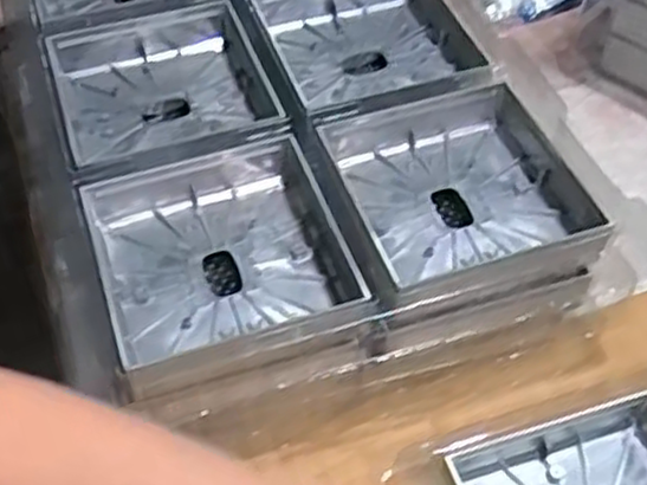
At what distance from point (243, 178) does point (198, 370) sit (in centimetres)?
15.9

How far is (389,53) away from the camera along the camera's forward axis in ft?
2.122

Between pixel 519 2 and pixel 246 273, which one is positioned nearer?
pixel 246 273

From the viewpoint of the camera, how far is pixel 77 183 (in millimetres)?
510

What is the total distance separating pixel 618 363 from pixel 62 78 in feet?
1.414

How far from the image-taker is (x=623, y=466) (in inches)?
20.16

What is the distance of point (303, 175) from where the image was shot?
566mm

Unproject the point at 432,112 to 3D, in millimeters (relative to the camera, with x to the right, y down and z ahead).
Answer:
(71, -85, 568)

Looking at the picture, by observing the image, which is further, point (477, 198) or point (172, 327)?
point (477, 198)

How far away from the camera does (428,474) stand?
0.509 meters

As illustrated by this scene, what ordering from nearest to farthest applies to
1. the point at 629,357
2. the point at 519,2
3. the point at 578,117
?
the point at 629,357 → the point at 578,117 → the point at 519,2

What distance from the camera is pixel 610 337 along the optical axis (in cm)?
57.7

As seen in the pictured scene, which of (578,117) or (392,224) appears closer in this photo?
(392,224)

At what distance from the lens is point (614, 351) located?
1.883ft

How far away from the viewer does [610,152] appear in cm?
70.4

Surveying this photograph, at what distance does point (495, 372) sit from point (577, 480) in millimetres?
85

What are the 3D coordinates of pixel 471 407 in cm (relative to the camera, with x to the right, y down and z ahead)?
(9.3, 10.4, 54.8)

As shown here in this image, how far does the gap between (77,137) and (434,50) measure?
0.270 meters

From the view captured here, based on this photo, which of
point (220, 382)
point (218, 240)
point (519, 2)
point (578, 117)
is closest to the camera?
point (220, 382)

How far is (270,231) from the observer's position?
526 millimetres

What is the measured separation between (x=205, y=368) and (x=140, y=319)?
0.234 feet

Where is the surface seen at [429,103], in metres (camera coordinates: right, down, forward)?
(0.069, -0.090, 0.564)

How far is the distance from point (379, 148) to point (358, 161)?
16mm
